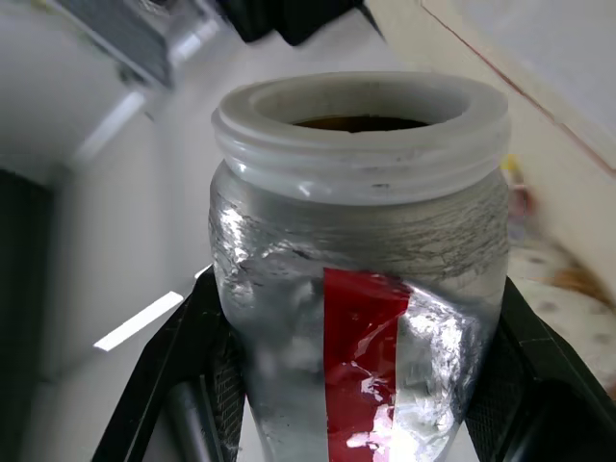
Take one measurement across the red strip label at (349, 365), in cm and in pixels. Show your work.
True span ≈ 1.1 cm
Edges: (324, 365), (395, 365)
Span in the image = 395 - 324 = 71 px
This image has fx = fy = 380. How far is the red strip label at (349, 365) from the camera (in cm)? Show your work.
Distance from the camera = focal length · true span / span in the image = 380 · 1.1 / 71 = 5.9 cm
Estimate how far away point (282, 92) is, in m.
0.06
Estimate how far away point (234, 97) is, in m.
0.06
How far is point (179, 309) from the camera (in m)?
0.07
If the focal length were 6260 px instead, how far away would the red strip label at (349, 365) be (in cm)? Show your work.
Distance from the camera = focal length · true span / span in the image = 6260 · 1.1 / 71 = 97.0 cm
